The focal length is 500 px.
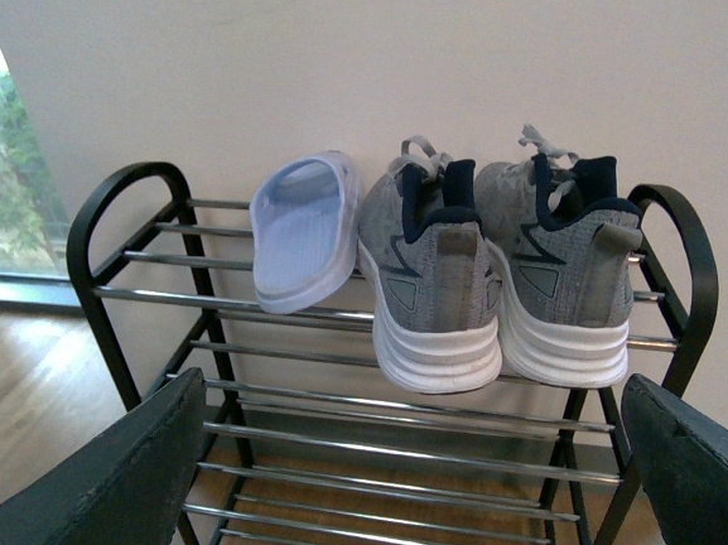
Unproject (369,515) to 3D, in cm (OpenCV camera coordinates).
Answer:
(0.8, 38.8, 79.7)

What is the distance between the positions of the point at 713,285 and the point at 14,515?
0.35 metres

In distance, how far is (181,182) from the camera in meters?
0.53

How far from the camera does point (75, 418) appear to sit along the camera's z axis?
1017mm

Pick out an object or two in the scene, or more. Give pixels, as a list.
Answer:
- shoe rack (135, 295)

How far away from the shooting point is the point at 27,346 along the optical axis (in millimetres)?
1197

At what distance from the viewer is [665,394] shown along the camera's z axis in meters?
0.09

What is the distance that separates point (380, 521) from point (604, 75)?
2.287 feet

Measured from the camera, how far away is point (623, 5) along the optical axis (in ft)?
1.37

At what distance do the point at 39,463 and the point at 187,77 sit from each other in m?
0.80

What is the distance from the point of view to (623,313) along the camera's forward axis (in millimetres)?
297

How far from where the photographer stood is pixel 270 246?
1.400 ft

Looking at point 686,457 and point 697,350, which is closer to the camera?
point 686,457

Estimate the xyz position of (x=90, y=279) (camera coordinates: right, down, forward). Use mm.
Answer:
(-237, 6, 437)

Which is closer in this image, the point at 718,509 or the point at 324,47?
the point at 718,509

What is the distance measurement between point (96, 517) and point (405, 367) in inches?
10.47

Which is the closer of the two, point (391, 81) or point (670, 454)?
point (670, 454)

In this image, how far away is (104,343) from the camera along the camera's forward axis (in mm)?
465
